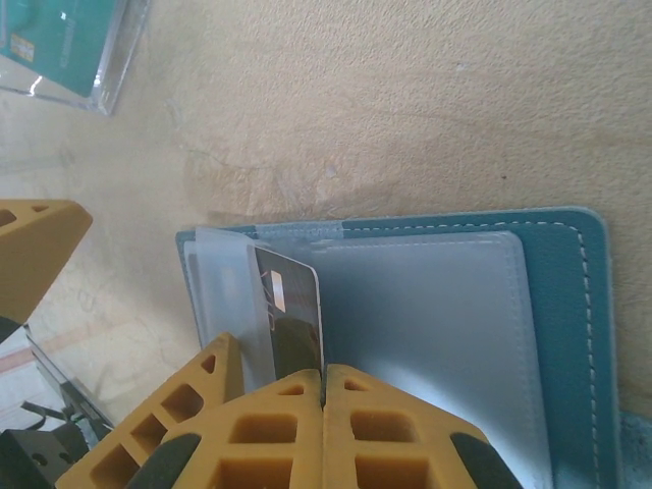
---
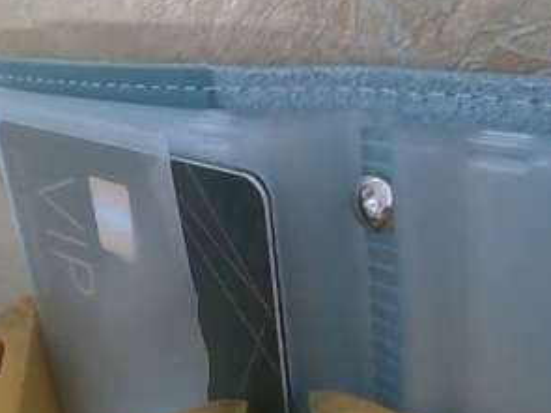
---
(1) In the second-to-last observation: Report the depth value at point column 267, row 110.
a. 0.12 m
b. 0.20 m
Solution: a
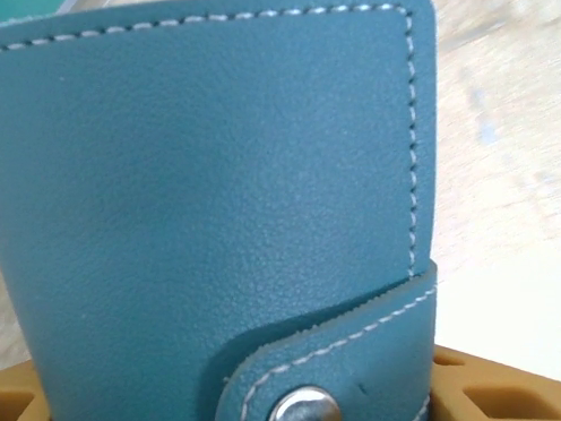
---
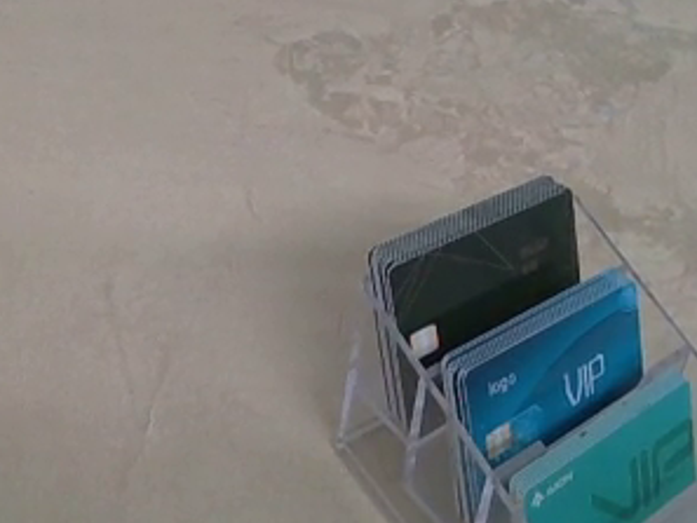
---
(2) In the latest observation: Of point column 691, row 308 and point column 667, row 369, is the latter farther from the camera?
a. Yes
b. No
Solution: b
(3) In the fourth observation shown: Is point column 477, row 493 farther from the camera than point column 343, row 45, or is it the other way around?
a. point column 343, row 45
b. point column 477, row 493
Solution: a
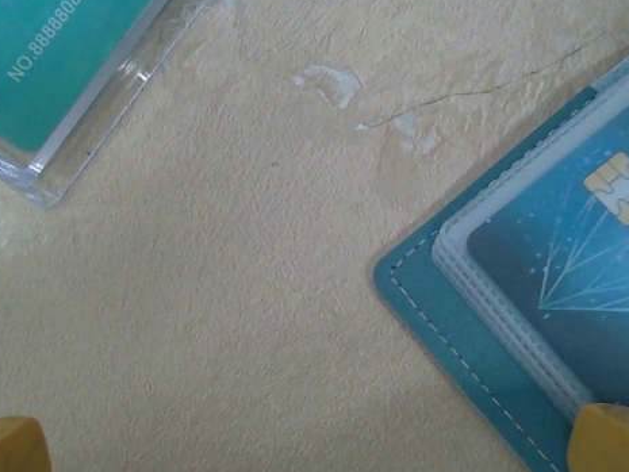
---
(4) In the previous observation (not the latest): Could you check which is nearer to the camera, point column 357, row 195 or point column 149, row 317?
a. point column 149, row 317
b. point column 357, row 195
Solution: a
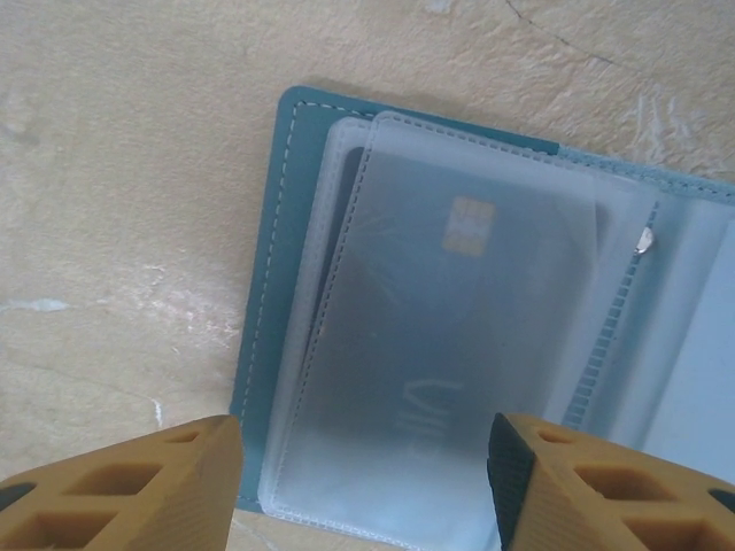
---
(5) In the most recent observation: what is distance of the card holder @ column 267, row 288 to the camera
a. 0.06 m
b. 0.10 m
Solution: b
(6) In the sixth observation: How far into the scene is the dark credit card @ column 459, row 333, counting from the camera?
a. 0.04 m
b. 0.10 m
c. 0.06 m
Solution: b
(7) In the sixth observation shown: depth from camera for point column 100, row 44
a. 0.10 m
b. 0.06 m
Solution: a
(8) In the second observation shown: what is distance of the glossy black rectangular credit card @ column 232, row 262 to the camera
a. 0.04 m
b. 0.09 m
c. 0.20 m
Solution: b
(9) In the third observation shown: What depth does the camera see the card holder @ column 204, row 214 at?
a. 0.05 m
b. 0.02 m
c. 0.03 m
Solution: a
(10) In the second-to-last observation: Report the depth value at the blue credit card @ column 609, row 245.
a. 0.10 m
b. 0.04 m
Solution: a
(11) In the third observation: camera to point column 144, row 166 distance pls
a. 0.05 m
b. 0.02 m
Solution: a
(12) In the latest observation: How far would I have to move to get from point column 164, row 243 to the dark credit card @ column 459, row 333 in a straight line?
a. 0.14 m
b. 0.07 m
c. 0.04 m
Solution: b
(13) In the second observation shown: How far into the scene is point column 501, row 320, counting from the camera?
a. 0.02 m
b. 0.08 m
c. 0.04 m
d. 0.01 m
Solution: b
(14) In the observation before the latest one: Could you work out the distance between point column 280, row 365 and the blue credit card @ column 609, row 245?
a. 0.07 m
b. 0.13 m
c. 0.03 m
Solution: a
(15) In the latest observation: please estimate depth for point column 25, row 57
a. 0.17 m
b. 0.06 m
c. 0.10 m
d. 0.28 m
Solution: c
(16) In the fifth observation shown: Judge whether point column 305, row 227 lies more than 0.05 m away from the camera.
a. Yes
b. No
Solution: a
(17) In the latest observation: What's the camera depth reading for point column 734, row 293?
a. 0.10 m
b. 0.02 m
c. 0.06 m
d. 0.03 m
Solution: a
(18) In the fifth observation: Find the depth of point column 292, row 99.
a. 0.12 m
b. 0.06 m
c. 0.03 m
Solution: a
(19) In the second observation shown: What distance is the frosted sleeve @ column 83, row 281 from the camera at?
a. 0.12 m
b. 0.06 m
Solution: a
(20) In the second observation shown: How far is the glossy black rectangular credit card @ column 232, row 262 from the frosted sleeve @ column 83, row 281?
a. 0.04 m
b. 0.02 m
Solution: a
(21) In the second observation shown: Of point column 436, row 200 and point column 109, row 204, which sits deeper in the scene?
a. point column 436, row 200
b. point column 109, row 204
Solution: b
